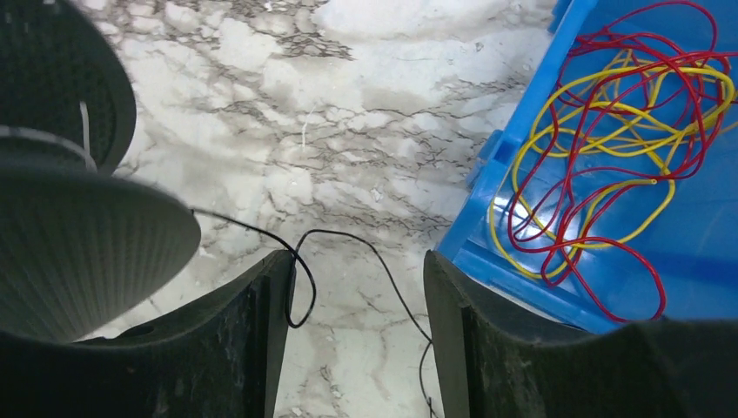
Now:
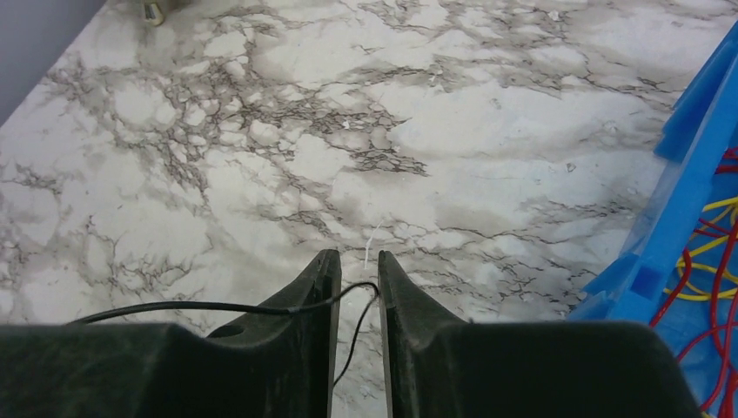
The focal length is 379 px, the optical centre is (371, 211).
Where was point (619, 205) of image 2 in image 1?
[515, 80]
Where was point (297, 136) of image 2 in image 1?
[218, 21]
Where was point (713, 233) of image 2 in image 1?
[576, 104]
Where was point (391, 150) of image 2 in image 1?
[316, 34]
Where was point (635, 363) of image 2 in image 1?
on the gripper
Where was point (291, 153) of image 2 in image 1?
[216, 41]
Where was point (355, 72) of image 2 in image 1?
out of view
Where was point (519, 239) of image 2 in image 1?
[434, 115]
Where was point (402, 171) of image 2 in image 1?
[329, 55]
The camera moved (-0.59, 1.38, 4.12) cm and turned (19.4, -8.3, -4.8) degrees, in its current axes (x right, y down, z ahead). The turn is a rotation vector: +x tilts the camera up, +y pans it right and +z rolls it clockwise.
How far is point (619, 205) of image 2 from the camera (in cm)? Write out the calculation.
Match in image 1: (515, 80)
Lens distortion: small
Corrected for the turn = (515, 80) rotated by (-19.4, 8.3, 4.8) degrees = (578, 224)
Parallax in x = 578 - 619 = -41 px
Pixels from centre = 578 - 371 = 207 px
Depth = (focal length * move right - pixels from centre * move ahead) / parallax = (379 * (-0.59) - 207 * 4.12) / (-41) = (-223.61 - 852.84) / (-41) = -1076.45 / (-41) = 26.3 cm
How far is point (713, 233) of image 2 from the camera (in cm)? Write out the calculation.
Match in image 1: (576, 104)
Lens distortion: small
Corrected for the turn = (576, 104) rotated by (-19.4, 8.3, 4.8) degrees = (649, 252)
Parallax in x = 649 - 713 = -64 px
Pixels from centre = 649 - 371 = 278 px
Depth = (focal length * move right - pixels from centre * move ahead) / parallax = (379 * (-0.59) - 278 * 4.12) / (-64) = (-223.61 - 1145.36) / (-64) = -1368.97 / (-64) = 21.4 cm
